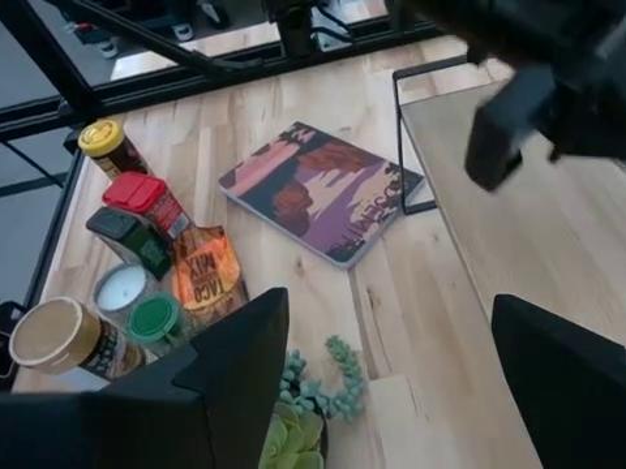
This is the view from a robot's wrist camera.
As seen in the frame, on which horizontal side of the maroon book are the fingertips?
1: right
2: left
1
For the succulent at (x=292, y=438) to reach the maroon book, which vertical direction in the image does it need to move?
1: down
2: up
2
From the camera's point of view, does the succulent need to move closer or farther to get to the maroon book?
1: closer
2: farther
2
